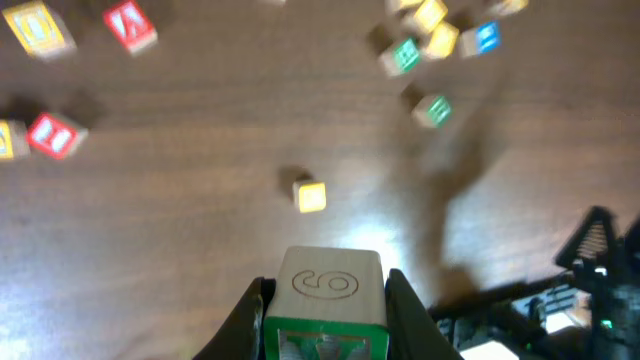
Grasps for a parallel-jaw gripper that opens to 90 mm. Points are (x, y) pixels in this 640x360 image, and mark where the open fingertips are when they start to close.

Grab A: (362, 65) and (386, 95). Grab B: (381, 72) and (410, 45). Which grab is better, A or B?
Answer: B

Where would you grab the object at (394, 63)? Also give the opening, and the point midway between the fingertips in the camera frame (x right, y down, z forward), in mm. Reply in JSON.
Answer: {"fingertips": [[384, 84], [406, 32]], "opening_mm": 69, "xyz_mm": [94, -151, 401]}

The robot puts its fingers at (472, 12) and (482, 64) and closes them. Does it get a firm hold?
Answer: Yes

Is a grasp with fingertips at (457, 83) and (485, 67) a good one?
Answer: No

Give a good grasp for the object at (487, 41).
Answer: [[470, 18], [477, 61]]

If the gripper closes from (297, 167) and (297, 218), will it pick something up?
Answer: Yes

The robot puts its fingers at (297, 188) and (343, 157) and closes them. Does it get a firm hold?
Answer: No

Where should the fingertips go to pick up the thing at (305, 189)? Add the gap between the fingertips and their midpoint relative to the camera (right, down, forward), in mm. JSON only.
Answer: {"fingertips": [[284, 194], [326, 191]], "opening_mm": 53, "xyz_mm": [-17, 14, 397]}

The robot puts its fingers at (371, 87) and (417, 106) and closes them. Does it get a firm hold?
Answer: No

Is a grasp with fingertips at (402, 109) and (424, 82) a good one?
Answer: No

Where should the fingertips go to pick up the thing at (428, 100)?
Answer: [[426, 134], [430, 87]]

